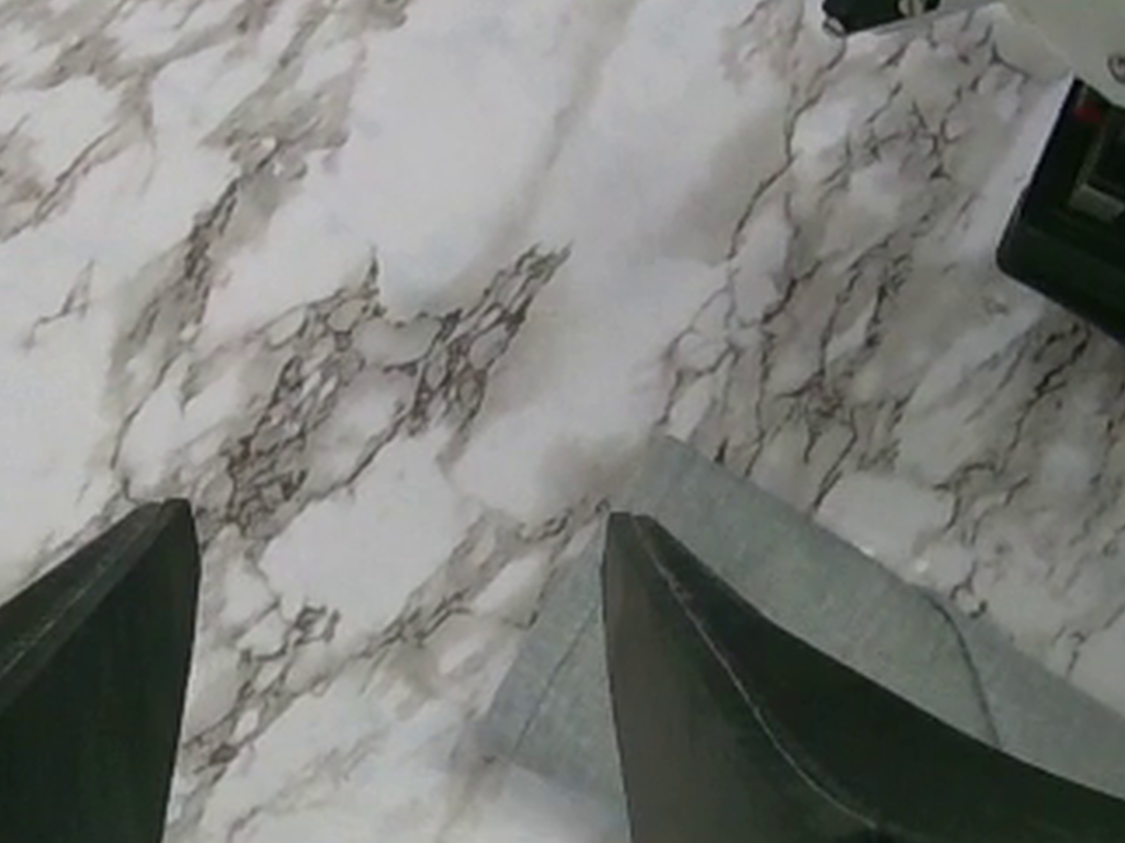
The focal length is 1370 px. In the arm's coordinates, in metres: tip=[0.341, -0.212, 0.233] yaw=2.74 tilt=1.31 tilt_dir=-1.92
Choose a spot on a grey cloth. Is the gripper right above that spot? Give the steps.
Grey cloth: at (823, 586)
Going straight down, the gripper lands at: (568, 790)
Error right in the image ≈ 0.062 m
Error up in the image ≈ 0.045 m
Image right, in the arm's axes = (cos(yaw), sin(yaw)) = (cos(2.74), sin(2.74)) = (-0.920, 0.391)
Image up, in the arm's axes = (-sin(yaw), cos(yaw)) = (-0.391, -0.920)
Move = error right × image right + error up × image up = 0.062 × (-0.920, 0.391) + 0.045 × (-0.391, -0.920) = (-0.075, -0.017) m
New position = tip + move = (0.341, -0.212) + (-0.075, -0.017) = (0.266, -0.229) m
Distance to move = √((-0.075)² + (-0.017)²) = 0.077 m
Lined up (within 0.02 m)? 0.077 ≥ 0.02, so no
